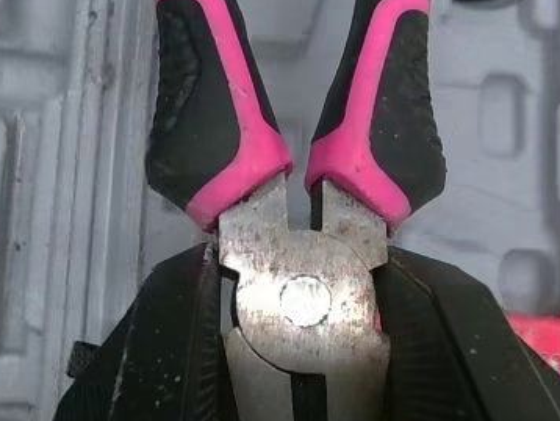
From where this photo was taken, how far away is the surface at (x=279, y=177)?
About 3.6 inches
How far does the surface at (x=179, y=331) lie from the point of view of this shot?
About 2.7 inches
Depth to the surface at (x=63, y=25), please.
About 5.8 inches
please estimate depth for the surface at (x=546, y=140)
About 6.6 inches
Need depth of the surface at (x=551, y=174) from the camera.
About 6.5 inches
what's the real distance the surface at (x=279, y=177) to the surface at (x=546, y=140)
About 4.1 inches
